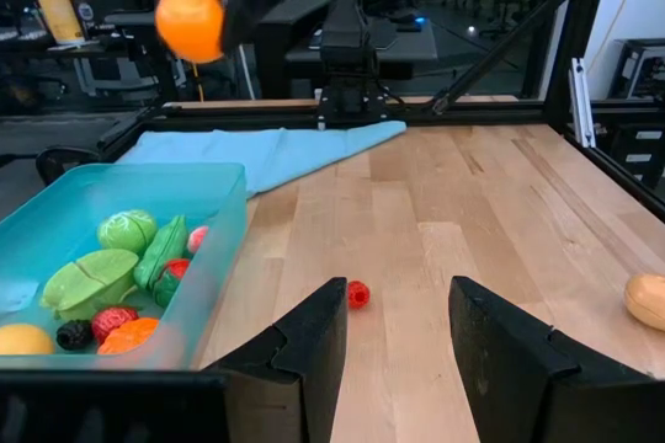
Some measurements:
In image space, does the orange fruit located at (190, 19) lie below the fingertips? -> No.
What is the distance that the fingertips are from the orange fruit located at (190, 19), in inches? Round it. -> roughly 11 inches
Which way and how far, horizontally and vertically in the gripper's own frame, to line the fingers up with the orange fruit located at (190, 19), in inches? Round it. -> To center the orange fruit located at (190, 19) on the tool axis, the gripper moves 5 inches to the left and 4 inches up.
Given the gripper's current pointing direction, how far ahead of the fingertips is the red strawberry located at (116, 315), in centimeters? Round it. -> 15 centimeters ahead.
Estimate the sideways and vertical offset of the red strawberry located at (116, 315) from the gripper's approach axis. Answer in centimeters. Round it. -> Go 19 centimeters to the left and 11 centimeters down.
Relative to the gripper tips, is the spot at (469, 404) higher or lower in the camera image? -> The spot at (469, 404) is lower in the camera image.
